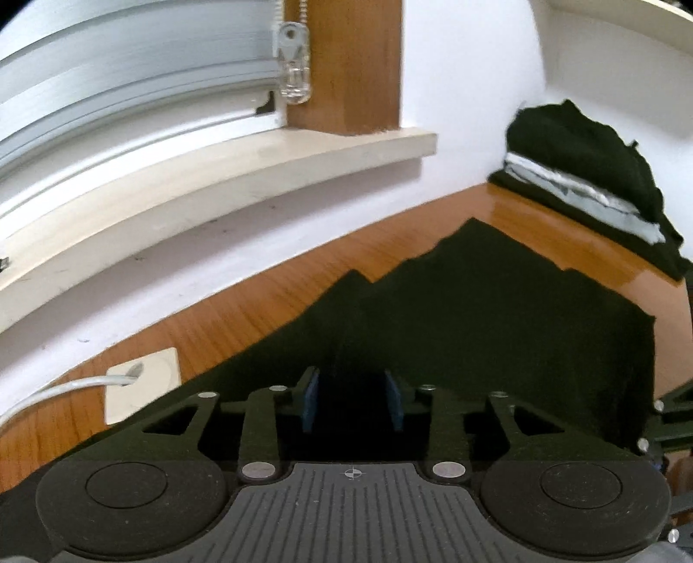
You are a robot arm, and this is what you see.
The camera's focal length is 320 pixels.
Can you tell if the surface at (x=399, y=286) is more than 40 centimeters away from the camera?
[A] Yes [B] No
B
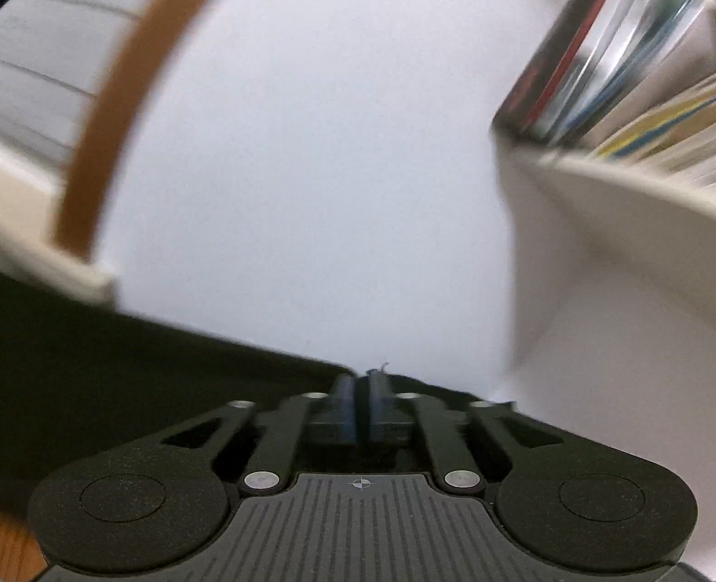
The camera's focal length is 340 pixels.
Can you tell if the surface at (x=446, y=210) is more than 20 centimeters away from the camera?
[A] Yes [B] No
A
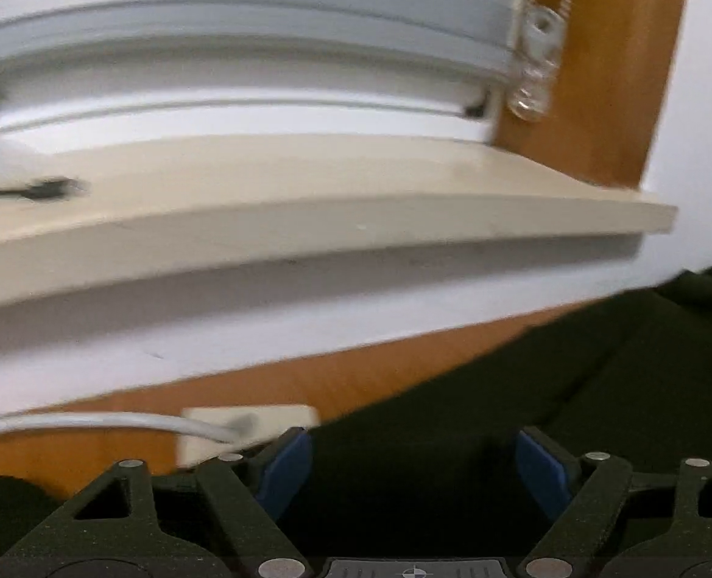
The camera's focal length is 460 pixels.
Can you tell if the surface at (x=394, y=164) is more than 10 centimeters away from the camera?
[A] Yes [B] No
A
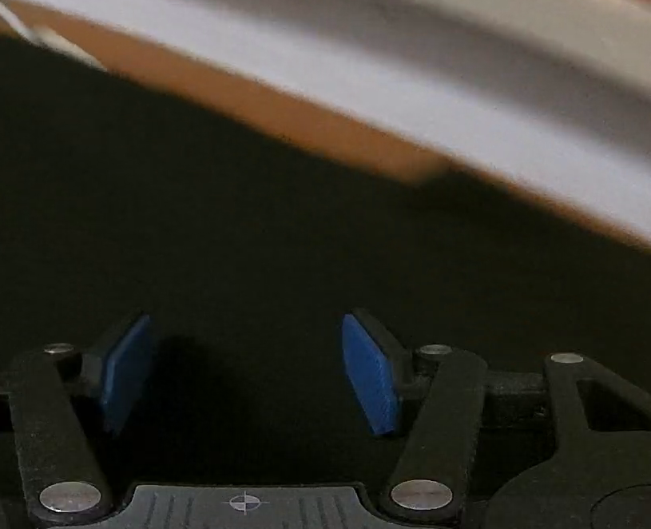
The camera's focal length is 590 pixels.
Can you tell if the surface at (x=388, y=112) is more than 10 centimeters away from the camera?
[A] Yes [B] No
A
